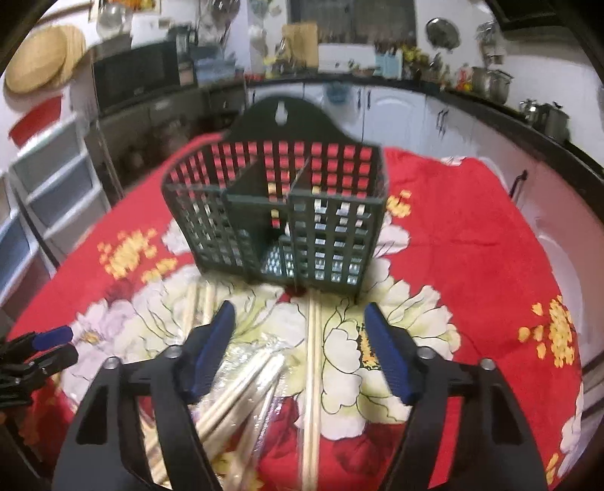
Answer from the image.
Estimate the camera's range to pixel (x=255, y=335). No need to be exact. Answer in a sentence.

The camera is 0.18 m from pixel (x=255, y=335).

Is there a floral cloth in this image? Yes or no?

Yes.

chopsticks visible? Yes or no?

Yes.

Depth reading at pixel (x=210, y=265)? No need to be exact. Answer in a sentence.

It's about 0.23 m away.

